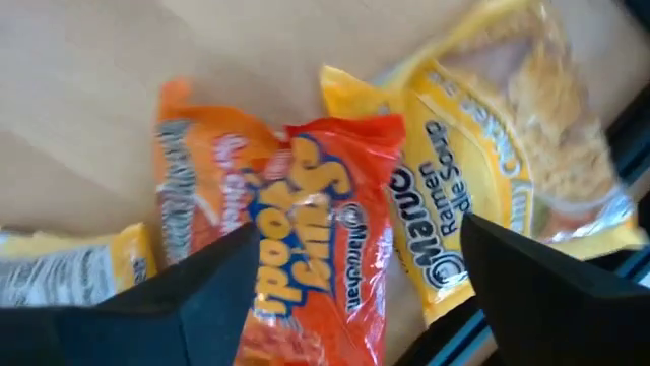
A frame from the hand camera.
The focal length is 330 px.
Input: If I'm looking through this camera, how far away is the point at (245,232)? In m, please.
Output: 0.096
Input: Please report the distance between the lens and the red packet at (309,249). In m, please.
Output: 0.135
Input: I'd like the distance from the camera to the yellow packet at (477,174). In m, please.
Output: 0.152
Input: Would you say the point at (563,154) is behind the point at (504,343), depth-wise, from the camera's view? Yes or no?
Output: Yes.
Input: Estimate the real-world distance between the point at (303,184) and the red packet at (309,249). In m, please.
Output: 0.027
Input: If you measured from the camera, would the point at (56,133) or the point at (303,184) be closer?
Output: point at (303,184)
